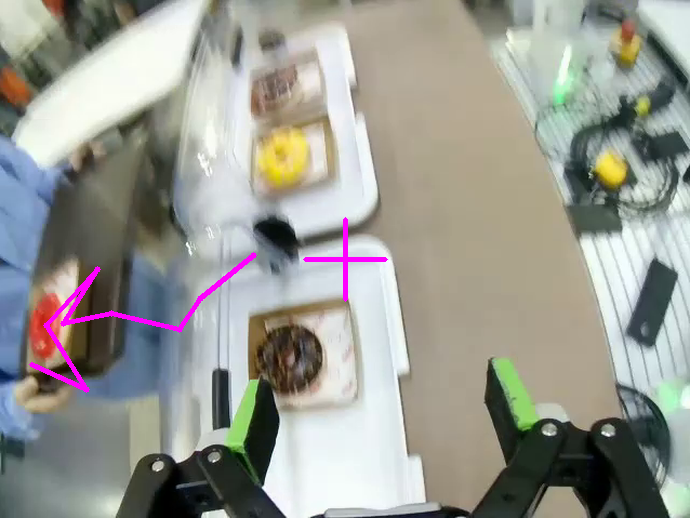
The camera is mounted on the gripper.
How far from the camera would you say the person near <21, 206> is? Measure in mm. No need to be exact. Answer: about 539 mm
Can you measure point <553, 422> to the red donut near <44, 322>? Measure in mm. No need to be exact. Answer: about 570 mm
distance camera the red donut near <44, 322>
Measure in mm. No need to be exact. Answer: about 418 mm
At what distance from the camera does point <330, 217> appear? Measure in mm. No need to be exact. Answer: about 552 mm
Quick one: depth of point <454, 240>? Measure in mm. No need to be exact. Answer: about 510 mm
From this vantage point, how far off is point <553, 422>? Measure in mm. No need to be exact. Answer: about 92 mm
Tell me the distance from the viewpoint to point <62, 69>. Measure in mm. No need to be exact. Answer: about 3834 mm
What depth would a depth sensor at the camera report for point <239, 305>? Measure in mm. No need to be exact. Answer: about 553 mm
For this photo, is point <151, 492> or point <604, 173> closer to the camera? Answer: point <151, 492>
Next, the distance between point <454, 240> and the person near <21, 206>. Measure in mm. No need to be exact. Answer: about 746 mm
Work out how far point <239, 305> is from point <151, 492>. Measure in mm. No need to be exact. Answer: about 485 mm
